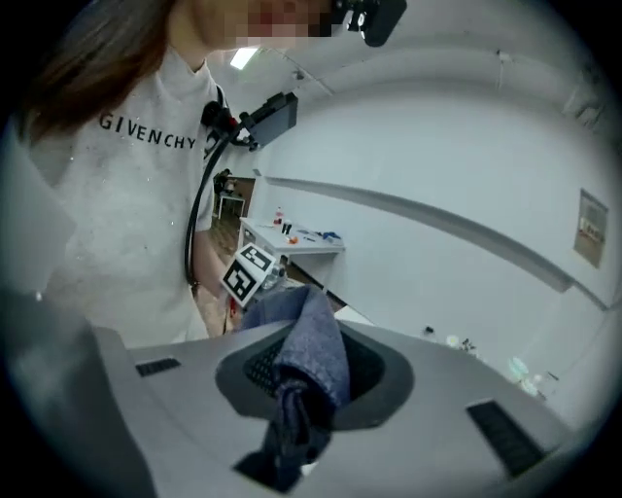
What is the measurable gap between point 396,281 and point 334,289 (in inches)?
32.86

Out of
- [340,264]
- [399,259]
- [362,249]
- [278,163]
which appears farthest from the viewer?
[278,163]

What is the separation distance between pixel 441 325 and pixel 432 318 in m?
0.113

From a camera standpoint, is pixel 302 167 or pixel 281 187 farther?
pixel 281 187

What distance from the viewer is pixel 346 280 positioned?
183.7 centimetres

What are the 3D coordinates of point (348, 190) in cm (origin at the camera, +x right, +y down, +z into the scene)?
(43.2, -74.8, 179.6)

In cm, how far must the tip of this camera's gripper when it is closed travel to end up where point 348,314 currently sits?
54.8

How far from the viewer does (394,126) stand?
1.216 m

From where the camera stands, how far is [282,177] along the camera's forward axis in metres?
2.653

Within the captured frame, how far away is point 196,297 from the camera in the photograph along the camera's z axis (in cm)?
124.8

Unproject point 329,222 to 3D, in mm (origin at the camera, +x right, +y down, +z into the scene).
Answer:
(209, -359, 2016)

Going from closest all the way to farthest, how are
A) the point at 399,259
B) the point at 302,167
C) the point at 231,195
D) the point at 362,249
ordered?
the point at 399,259, the point at 362,249, the point at 302,167, the point at 231,195

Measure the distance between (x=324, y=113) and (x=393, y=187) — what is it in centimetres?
182.8

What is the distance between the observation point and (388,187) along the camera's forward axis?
1.333 meters

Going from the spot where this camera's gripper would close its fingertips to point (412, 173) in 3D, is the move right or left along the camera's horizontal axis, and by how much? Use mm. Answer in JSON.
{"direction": "right", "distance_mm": 931}

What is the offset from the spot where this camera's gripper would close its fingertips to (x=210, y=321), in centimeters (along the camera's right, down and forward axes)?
(-93.0, 60.6, 96.4)

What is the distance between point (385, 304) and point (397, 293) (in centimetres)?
20.1

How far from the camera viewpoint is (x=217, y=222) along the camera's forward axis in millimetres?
3734

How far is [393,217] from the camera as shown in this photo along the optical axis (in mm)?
1421

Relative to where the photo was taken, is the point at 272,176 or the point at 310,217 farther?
the point at 272,176

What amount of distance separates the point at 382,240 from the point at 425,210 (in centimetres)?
53.3

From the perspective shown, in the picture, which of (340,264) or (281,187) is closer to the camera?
(340,264)

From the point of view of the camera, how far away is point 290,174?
247.7 cm

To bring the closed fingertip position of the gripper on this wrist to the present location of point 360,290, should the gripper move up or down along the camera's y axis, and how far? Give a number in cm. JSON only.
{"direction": "down", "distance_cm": 46.1}

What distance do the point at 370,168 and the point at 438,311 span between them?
1630mm

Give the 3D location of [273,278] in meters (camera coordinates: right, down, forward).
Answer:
(-0.071, 0.052, 0.242)

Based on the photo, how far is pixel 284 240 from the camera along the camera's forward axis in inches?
52.81
